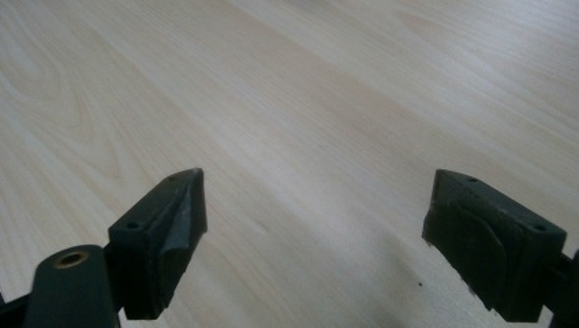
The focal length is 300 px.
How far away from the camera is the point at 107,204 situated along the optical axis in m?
0.140

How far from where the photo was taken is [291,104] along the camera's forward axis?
16.2 cm

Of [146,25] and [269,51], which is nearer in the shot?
[269,51]

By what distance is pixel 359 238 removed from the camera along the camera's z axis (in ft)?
0.412

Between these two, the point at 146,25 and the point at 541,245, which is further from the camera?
the point at 146,25

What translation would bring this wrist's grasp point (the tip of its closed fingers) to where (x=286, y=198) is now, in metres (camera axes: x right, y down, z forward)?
(-0.010, 0.009, 0.024)

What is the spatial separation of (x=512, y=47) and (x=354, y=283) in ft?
0.544

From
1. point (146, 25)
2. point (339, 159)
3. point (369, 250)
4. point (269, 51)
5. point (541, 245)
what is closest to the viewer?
point (541, 245)

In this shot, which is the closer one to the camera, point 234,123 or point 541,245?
point 541,245

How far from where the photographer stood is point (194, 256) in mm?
126

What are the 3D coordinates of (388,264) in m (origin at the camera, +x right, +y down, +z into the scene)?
(0.040, 0.041, 0.120)

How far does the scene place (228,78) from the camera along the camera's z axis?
0.174 meters

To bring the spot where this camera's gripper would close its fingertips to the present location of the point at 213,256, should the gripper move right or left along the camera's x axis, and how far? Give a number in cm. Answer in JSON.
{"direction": "left", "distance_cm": 4.1}

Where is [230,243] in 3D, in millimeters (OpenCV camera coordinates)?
(-25, 35, 128)

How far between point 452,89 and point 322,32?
0.085 metres

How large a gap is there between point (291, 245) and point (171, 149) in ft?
0.260

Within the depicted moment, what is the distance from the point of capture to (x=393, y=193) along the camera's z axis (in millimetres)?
134

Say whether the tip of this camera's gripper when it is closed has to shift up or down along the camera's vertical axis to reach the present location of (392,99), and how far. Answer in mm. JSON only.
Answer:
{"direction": "up", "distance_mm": 41}

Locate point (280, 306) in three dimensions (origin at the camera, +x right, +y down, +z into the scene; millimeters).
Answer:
(-3, 56, 115)

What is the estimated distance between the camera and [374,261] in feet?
0.396

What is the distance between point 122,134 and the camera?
16.0 centimetres

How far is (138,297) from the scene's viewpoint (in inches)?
2.55

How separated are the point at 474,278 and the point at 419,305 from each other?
0.044 m

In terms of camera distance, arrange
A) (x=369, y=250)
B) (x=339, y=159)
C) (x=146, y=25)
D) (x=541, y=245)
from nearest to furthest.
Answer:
(x=541, y=245), (x=369, y=250), (x=339, y=159), (x=146, y=25)

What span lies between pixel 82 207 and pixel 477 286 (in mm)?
161

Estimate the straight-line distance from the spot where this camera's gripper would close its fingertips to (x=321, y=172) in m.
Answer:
0.030
